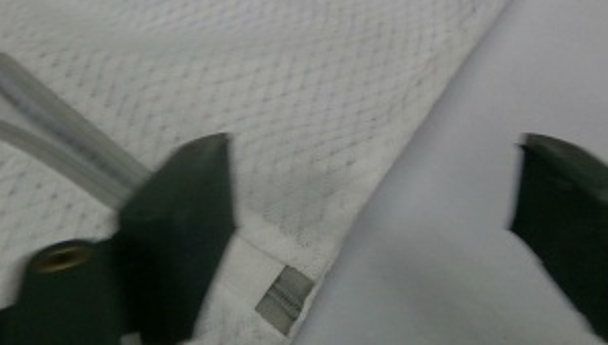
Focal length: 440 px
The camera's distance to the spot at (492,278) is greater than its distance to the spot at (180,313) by 5.9 centimetres.
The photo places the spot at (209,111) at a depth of 17.4 centimetres.
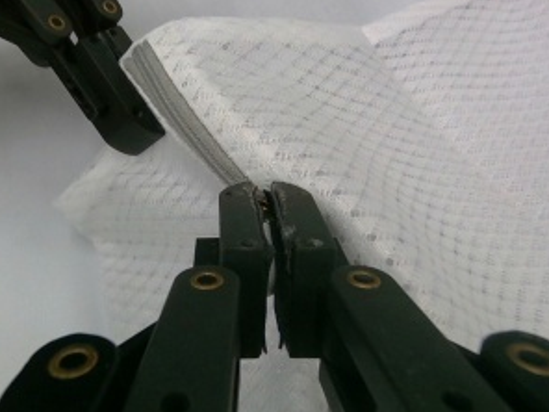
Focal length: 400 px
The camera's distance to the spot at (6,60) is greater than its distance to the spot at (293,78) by 11.1 centimetres.
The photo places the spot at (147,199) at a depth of 16.1 centimetres.
